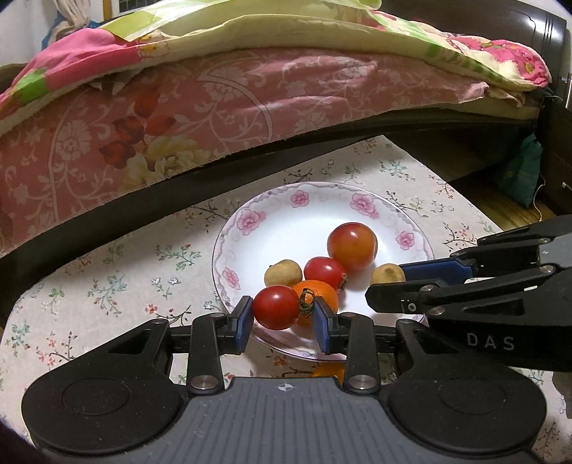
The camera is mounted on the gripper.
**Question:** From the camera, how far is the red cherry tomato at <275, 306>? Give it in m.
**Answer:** Estimated at 0.14 m.

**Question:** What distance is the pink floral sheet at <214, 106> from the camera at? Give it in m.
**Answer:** About 0.24 m.

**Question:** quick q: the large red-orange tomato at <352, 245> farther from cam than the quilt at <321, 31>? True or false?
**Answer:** False

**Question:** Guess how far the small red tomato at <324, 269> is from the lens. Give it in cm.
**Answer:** 19 cm from the camera.

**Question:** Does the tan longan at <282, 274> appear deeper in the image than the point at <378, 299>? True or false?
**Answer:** True

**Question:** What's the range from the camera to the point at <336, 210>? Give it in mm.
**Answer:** About 271 mm.

